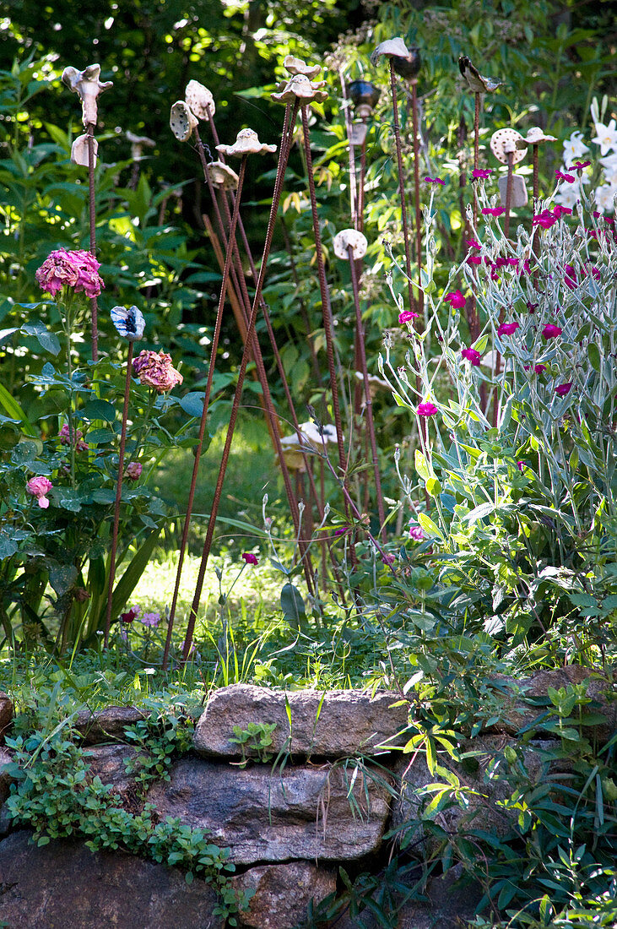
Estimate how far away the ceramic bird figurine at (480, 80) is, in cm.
584.8
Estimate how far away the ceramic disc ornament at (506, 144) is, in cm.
594.0
